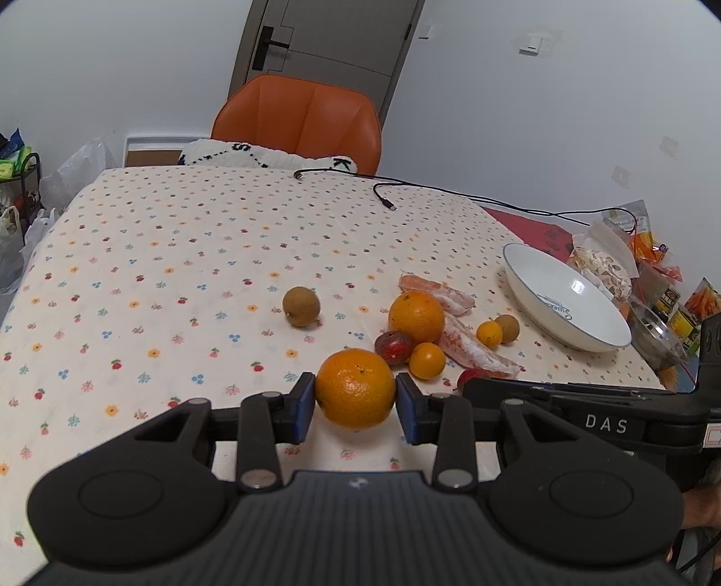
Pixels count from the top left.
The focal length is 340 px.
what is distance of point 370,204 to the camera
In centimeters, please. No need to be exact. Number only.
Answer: 48
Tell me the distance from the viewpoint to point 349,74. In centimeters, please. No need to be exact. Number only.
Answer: 148
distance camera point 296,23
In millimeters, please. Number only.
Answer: 1181
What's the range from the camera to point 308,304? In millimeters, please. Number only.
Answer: 225
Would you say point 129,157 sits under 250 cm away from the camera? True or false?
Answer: True
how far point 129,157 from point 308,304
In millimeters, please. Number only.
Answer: 1562
